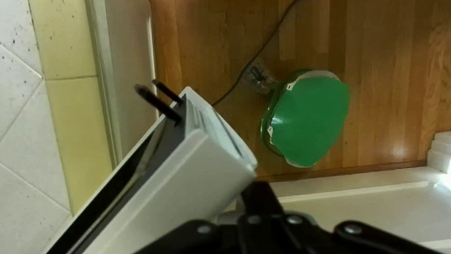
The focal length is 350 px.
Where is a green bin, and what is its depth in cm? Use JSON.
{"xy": [308, 119], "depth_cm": 104.9}
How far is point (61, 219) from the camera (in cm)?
42.0
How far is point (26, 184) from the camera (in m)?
0.408
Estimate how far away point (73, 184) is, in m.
0.406
